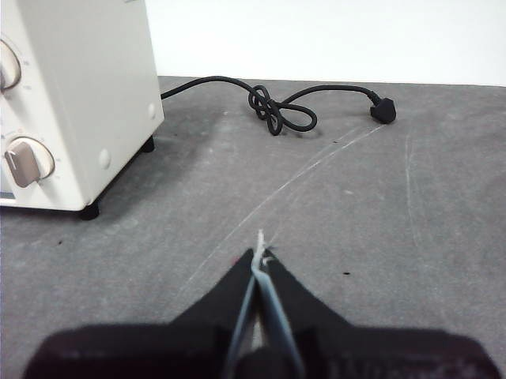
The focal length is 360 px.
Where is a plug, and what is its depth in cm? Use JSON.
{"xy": [383, 110], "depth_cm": 52.6}
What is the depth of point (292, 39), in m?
0.677
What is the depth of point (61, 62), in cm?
26.2
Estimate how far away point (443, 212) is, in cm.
35.0
